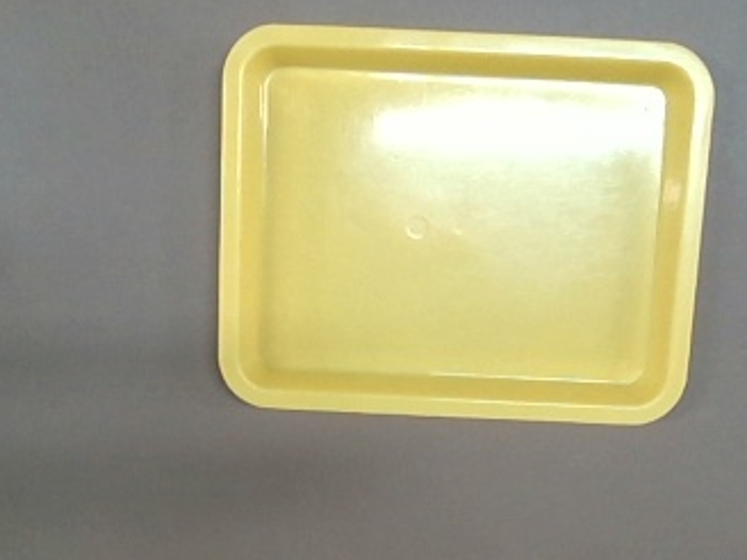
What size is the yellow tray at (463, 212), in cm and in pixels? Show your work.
Physical size ~ 33.3 cm
Edges: (222, 213), (700, 236)
Size in pixels = sqrt((700 - 222)**2 + (236 - 213)**2) = 479 px
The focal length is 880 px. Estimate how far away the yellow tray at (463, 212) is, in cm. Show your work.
Distance = focal length * physical size / size in pixels = 880 * 33.3 / 479 = 61.2 cm
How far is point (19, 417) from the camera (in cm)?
66.7
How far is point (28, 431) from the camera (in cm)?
66.8
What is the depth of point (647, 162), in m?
0.628
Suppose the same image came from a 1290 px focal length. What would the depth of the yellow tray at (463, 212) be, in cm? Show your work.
Distance = focal length * physical size / size in pixels = 1290 * 33.3 / 479 = 89.7 cm
